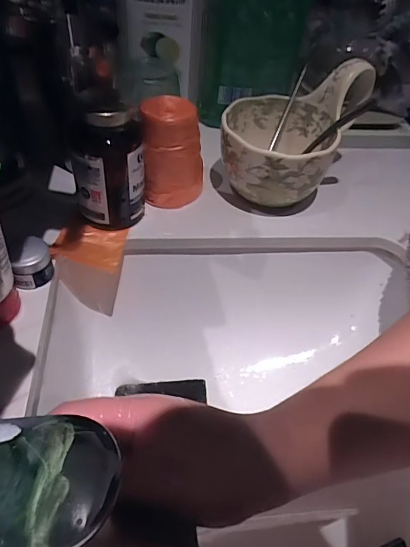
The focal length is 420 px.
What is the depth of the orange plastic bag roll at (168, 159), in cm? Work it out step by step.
Edge pixels: (168, 95), (176, 209)
True size ≈ 11.2 cm
Size in pixels = √((176 − 168)² + (209 − 95)²) = 114 px
Distance = focal length × true size ÷ size in pixels = 420 × 11.2 ÷ 114 = 41.3 cm
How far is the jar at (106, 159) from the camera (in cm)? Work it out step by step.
Edge pixels: (100, 90), (110, 230)
True size ≈ 12.7 cm
Size in pixels = √((110 − 100)² + (230 − 90)²) = 140 px
Distance = focal length × true size ÷ size in pixels = 420 × 12.7 ÷ 140 = 38.1 cm
